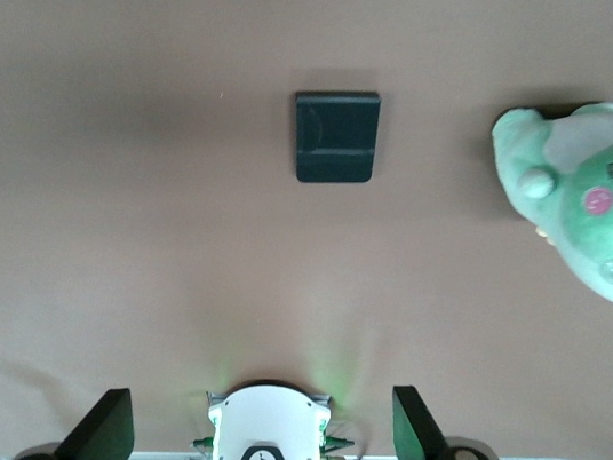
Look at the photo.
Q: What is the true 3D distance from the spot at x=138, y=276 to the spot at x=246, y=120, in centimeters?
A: Somewhere around 24 centimetres.
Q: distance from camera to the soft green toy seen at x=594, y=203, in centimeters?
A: About 28 centimetres from the camera.
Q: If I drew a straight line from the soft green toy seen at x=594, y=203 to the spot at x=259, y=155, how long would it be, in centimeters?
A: About 27 centimetres, straight-line.
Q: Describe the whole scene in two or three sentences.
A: A dark, roughly rectangular object sits on a plain beige-grey surface, with a mint-green plush toy partly in view at the right edge. Along the bottom are two dark gripper fingers, with a white rounded device between them that casts a faint green glow.
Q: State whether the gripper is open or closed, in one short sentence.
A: The gripper is open.
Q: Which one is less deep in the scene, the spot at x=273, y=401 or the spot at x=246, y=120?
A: The nearer one is the spot at x=246, y=120.
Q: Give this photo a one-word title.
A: Tabletop
